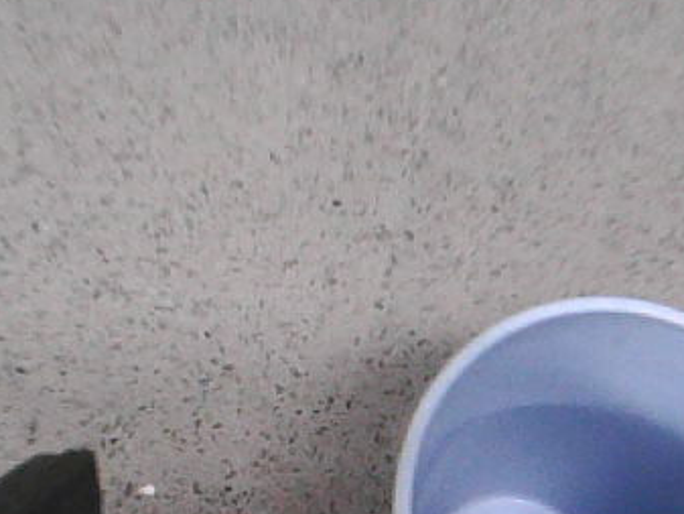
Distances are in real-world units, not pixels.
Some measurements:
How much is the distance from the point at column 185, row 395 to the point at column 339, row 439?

0.044 m

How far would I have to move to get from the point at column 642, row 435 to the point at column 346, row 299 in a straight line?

0.104 m

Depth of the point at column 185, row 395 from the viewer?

0.277 m

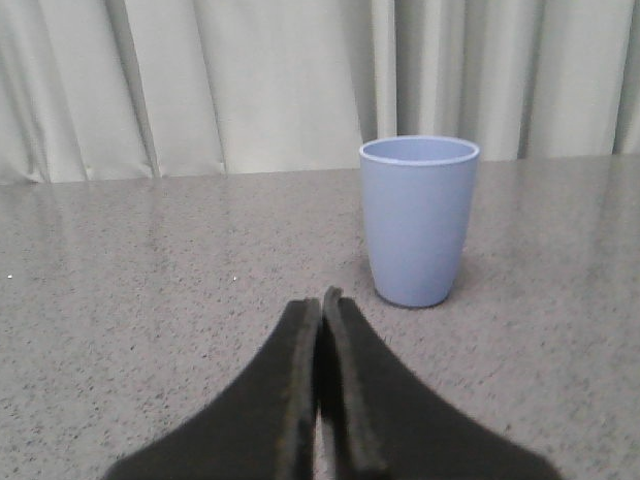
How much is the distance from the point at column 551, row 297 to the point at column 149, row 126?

0.519 m

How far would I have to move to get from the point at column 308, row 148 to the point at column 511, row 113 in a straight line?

0.283 m

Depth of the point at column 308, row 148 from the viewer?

0.682 m

